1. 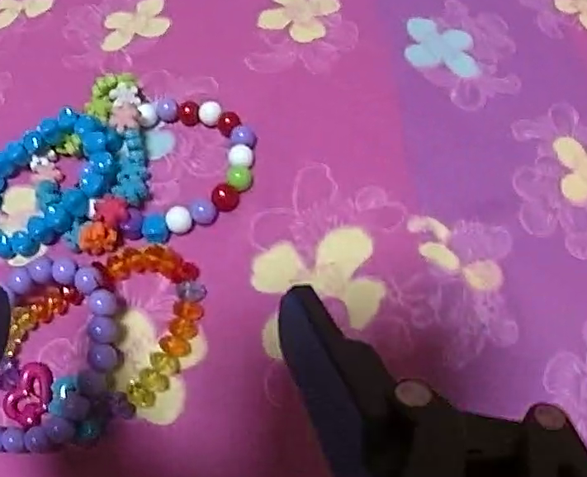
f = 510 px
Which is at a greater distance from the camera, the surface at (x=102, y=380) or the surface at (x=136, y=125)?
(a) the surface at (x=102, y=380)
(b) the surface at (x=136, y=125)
b
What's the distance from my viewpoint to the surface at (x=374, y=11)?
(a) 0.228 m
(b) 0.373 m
a
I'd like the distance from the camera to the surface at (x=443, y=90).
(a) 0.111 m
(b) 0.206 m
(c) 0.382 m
b
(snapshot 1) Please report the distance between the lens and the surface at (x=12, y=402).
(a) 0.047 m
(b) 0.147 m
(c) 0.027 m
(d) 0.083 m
b
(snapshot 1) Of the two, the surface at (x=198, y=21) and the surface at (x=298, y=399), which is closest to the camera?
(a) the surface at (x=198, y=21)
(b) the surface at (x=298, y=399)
b
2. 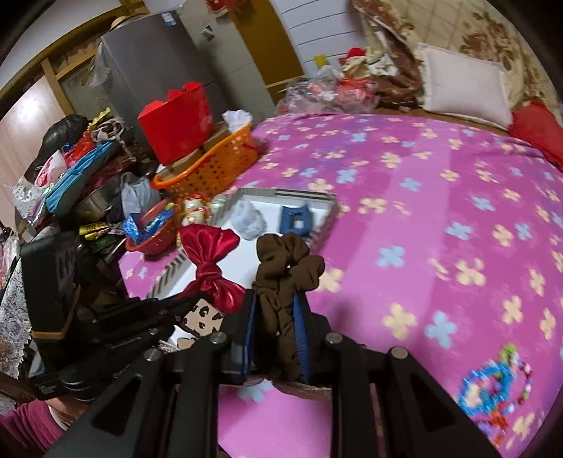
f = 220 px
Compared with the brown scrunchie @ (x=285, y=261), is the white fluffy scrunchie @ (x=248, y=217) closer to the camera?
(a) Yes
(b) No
b
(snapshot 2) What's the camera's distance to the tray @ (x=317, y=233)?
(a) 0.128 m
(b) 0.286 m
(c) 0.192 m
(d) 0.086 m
b
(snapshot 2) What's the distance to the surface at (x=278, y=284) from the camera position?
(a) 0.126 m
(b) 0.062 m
a
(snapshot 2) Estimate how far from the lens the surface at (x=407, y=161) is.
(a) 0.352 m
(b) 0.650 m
a
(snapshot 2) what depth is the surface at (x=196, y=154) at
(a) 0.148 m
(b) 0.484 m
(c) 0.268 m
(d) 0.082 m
b
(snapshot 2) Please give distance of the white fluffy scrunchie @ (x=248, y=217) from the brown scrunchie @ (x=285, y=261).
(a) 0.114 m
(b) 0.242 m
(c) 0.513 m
b
